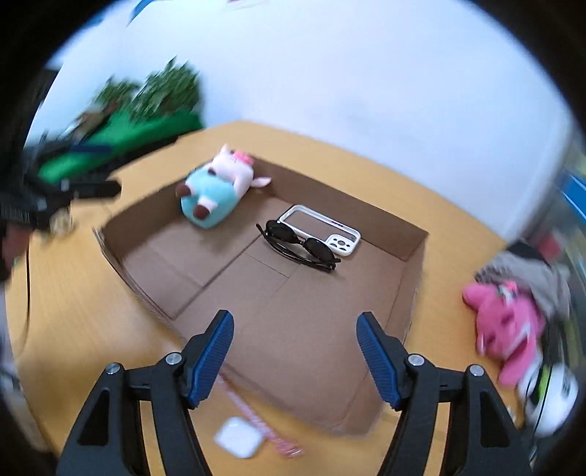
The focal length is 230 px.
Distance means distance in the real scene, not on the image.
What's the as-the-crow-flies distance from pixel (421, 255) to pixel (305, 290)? 7.5 inches.
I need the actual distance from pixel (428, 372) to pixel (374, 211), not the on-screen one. 13.8 inches.
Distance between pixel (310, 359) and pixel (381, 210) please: 10.6 inches.
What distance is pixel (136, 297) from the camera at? 10.7 inches.
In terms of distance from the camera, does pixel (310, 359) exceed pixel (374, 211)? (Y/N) N.
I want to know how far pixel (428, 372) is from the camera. 2.5 inches.
